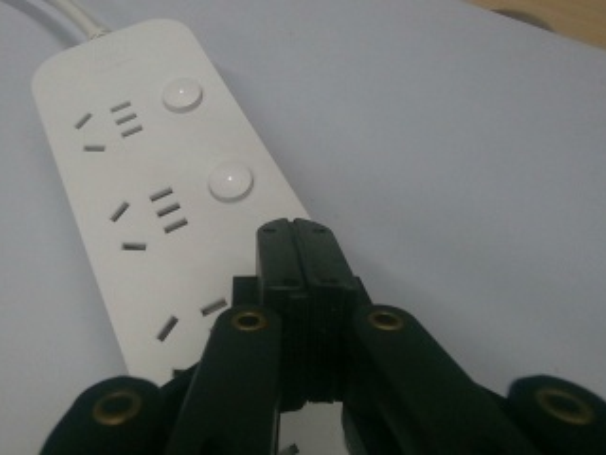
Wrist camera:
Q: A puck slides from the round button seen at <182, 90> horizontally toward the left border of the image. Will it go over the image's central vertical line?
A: no
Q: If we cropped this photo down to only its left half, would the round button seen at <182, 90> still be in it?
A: yes
